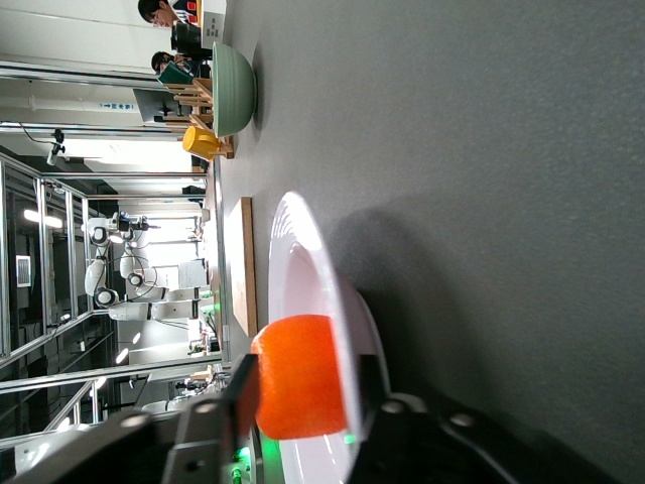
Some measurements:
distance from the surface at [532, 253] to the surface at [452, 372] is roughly 59 millimetres
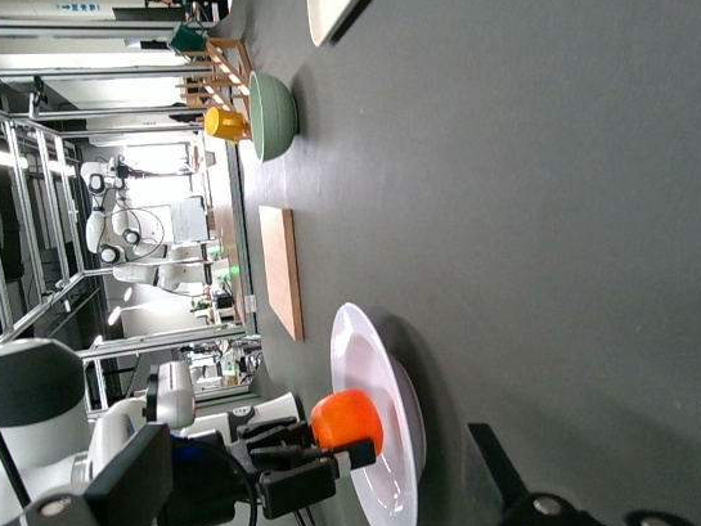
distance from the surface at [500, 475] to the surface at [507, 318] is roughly 171 millimetres
